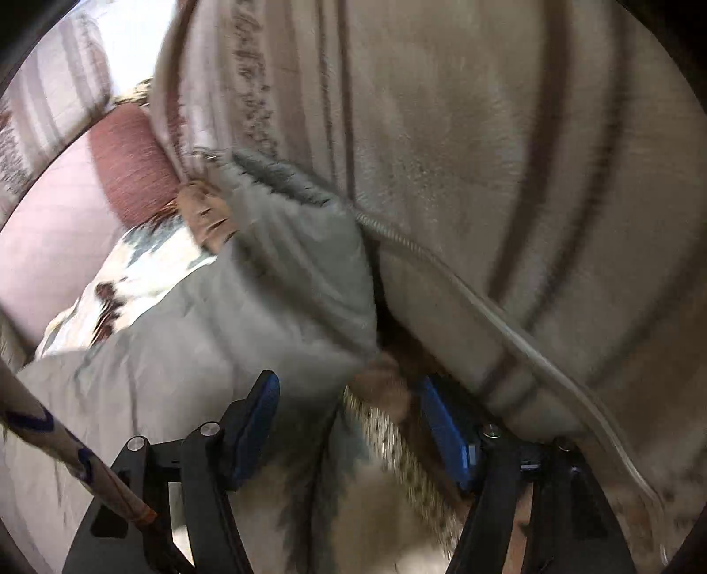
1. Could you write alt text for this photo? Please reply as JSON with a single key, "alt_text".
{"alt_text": "Close view of a gripper's two fingers near rumpled grey fabric, with striped beige upholstery behind it"}
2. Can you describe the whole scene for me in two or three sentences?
Rumpled grey fabric lies across the middle, next to beige upholstery with brown stripes and over cloth with a leafy-looking pattern. Pink and reddish upholstery shows at the left, along with another striped piece. Two dark gripper fingers with blue pads come in from the bottom, and a pale rod with dark blue marks crosses the lower left corner.
3. Please compare the spot at pixel (511, 269) and the spot at pixel (252, 376) and say which is nearer to the camera.
The spot at pixel (511, 269).
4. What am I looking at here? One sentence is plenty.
A gripper with two dark, blue-padded fingers is reaching toward a grey piece of fabric lying among striped and patterned soft furnishings.
